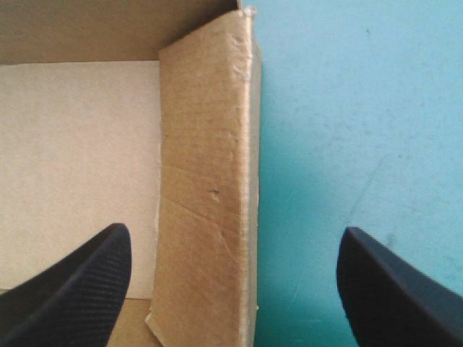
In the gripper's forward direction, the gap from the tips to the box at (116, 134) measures 6.0 inches.
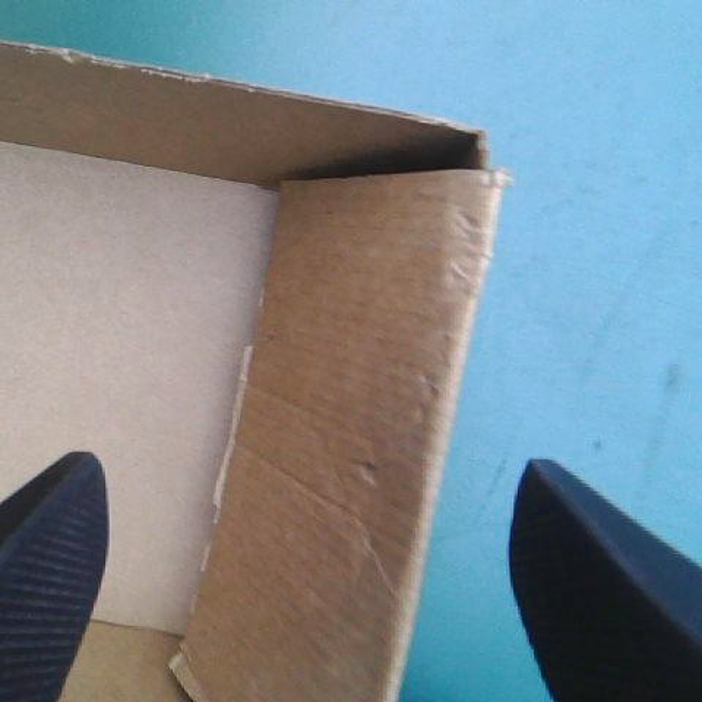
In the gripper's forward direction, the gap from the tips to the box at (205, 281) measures 6.3 inches.
